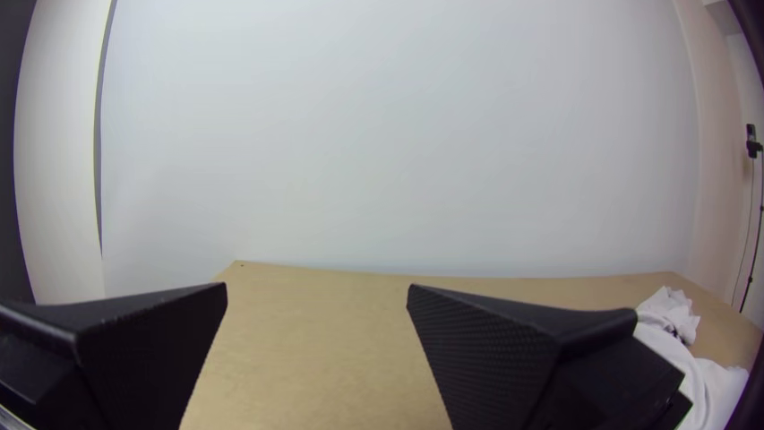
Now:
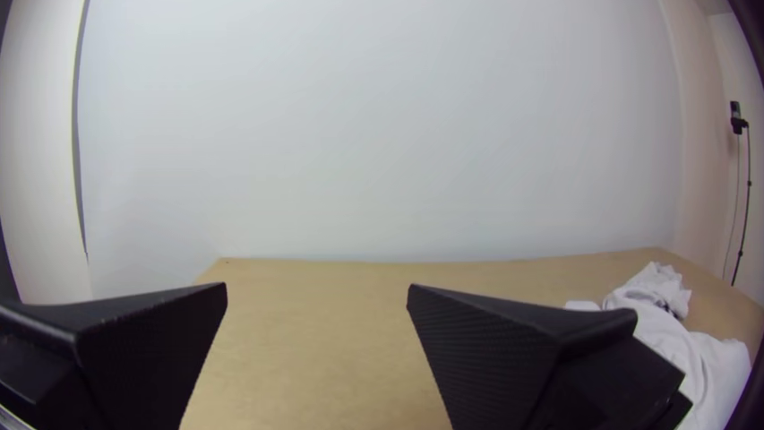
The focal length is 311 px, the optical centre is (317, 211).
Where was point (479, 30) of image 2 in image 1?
[502, 46]
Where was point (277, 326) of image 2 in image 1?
[290, 333]
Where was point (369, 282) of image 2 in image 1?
[384, 294]
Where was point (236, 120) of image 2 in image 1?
[259, 127]
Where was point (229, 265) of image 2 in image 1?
[244, 268]
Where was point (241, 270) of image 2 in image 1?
[256, 275]
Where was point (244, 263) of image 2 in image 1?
[259, 268]
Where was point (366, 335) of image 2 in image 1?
[379, 346]
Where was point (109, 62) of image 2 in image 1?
[134, 62]
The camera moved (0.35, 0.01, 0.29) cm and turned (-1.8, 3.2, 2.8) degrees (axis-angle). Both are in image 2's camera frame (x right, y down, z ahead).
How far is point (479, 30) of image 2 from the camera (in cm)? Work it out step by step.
Match in image 1: (502, 46)
Lens distortion: too large to triangulate
Depth by eye ≈ 46.8 cm
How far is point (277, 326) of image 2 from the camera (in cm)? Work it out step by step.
Match in image 1: (290, 333)
Lens distortion: too large to triangulate
Depth by eye ≈ 35.7 cm
